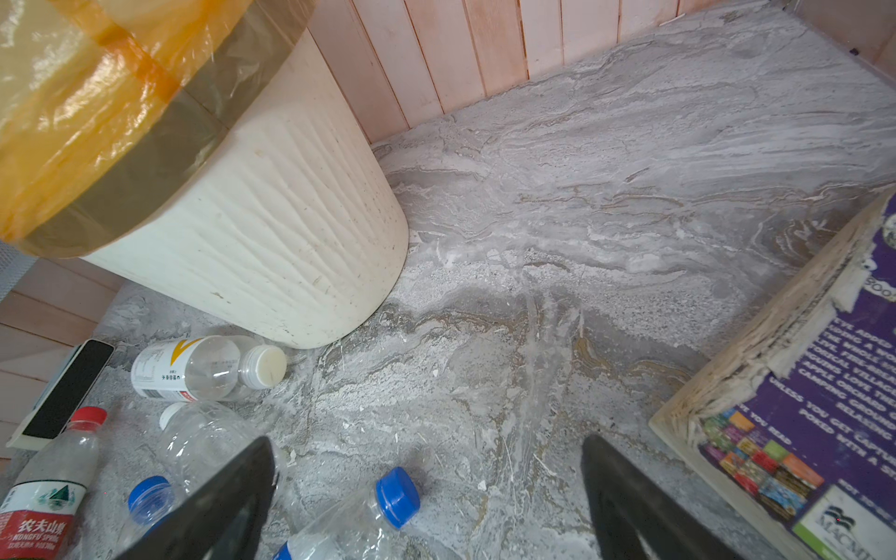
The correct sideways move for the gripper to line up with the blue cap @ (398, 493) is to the left.
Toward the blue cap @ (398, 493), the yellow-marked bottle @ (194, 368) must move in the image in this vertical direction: down.
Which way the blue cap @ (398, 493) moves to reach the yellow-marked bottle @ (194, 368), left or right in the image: left.
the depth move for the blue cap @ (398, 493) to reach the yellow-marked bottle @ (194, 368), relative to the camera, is farther
